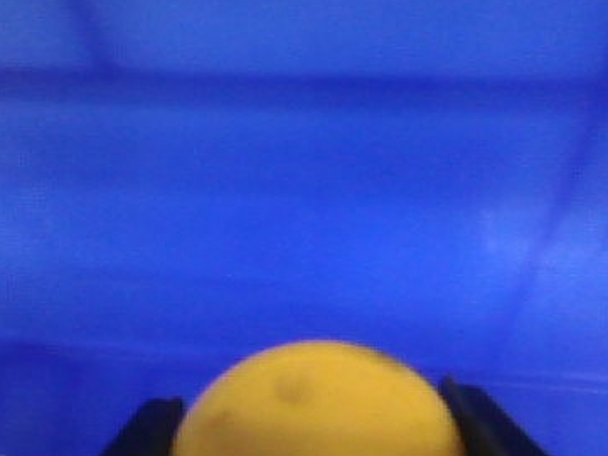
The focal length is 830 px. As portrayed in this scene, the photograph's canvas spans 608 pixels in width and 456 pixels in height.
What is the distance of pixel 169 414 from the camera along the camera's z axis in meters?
0.106

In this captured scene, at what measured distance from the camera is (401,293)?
0.653ft

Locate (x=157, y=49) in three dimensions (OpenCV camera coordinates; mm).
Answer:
(-23, -28, 130)

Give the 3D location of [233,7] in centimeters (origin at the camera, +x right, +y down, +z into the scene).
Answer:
(-1.0, -3.2, 12.1)

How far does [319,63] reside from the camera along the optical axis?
13.0 centimetres

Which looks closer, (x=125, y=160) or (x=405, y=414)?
(x=405, y=414)

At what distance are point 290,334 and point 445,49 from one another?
0.117 m

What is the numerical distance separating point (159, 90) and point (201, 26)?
18 mm

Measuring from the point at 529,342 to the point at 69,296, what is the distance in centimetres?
12.0

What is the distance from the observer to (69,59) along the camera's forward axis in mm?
133

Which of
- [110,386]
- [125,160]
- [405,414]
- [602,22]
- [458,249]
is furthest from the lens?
[110,386]

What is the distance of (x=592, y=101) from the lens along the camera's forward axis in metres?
0.134

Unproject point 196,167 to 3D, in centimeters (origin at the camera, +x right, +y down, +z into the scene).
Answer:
(-2.1, -1.2, 15.8)

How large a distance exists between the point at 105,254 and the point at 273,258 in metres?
0.039

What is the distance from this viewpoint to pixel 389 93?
135 millimetres

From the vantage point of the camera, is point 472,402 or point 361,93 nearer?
point 472,402

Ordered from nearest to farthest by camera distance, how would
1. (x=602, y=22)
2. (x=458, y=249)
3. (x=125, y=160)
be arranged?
(x=602, y=22), (x=125, y=160), (x=458, y=249)

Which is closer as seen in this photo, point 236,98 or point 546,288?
point 236,98

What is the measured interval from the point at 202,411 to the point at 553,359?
0.149 metres

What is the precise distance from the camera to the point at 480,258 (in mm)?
181

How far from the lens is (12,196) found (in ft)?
0.564

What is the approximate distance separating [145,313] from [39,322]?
3.3 centimetres

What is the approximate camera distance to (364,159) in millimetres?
151
